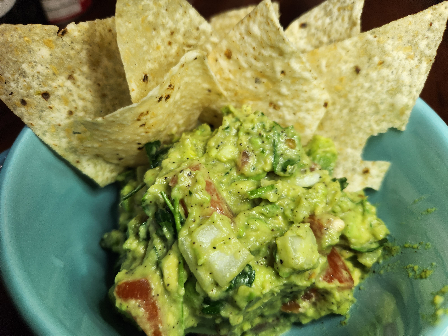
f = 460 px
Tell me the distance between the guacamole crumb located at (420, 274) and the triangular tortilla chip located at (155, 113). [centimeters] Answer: 9.6 cm
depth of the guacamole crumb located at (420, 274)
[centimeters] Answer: 13.8 cm
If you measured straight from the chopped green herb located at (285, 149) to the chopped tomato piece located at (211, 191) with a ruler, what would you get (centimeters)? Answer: 3.2 cm
